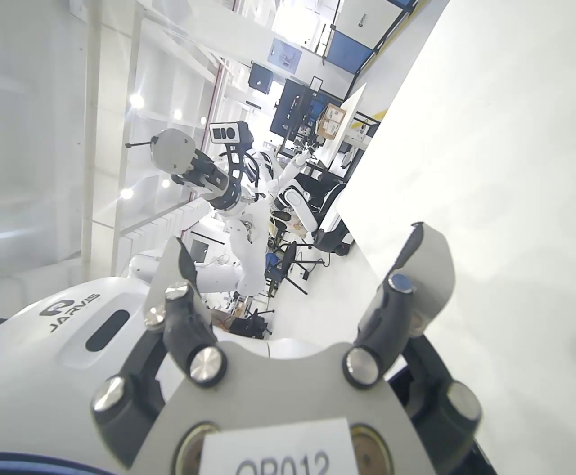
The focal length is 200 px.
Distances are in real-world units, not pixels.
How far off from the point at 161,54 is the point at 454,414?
5002 mm

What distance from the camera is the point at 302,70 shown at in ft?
12.75

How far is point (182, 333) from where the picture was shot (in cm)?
6.8

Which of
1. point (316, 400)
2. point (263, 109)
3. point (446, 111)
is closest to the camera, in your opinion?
point (316, 400)

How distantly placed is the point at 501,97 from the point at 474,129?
3.8 centimetres

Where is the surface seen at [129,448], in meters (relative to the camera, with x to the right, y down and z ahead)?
(-0.050, 0.066, 0.058)

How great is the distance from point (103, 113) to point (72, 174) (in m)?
1.06

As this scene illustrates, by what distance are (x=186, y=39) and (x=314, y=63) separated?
7.679 ft

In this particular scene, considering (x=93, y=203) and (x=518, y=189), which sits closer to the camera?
(x=518, y=189)

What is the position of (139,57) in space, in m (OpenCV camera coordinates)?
(-2.487, -2.522, 3.049)

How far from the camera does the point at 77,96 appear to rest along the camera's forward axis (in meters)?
2.72

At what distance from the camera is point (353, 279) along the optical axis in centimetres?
183.9

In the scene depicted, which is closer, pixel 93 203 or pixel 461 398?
pixel 461 398

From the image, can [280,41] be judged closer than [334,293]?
No

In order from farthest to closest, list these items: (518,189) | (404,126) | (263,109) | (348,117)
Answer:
(263,109) → (348,117) → (404,126) → (518,189)

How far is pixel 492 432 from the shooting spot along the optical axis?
136 millimetres

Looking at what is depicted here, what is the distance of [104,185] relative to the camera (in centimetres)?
319.8

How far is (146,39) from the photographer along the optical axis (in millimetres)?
3055

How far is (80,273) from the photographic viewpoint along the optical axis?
3.56m

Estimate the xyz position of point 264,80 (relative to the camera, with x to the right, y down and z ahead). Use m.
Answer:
(-0.759, -2.816, 3.962)

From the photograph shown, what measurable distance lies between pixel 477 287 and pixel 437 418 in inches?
6.95

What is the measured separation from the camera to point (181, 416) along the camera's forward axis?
0.05 m

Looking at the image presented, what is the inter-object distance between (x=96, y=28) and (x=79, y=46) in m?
0.31
